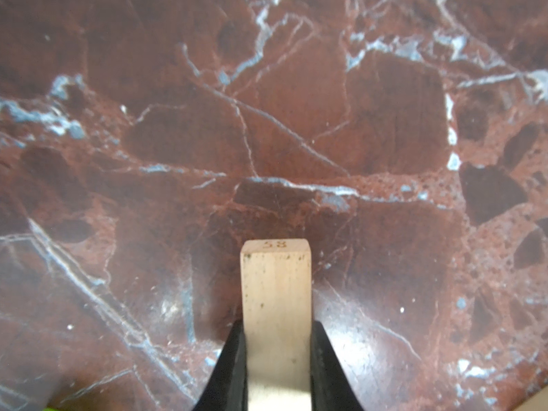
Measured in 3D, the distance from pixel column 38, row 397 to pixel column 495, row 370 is 20.6 cm.
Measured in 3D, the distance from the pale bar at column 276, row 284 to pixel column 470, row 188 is 8.7 cm.
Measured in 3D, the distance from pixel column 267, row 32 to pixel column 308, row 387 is 12.3 cm.
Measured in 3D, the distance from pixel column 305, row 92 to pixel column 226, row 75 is 2.9 cm.
